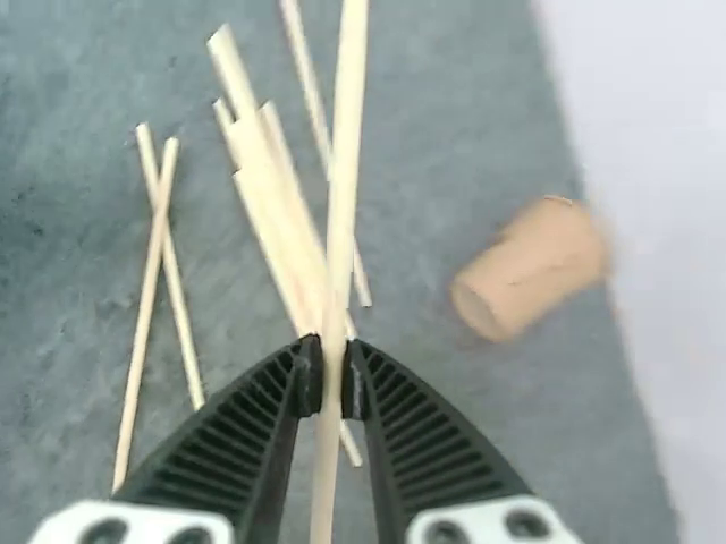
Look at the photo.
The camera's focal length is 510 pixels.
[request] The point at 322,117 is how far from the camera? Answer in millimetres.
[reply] 320
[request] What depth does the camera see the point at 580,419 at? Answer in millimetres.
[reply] 408
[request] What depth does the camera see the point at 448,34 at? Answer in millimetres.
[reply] 361
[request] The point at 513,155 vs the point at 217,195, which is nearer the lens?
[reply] point at 217,195
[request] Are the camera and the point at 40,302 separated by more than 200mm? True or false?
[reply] true
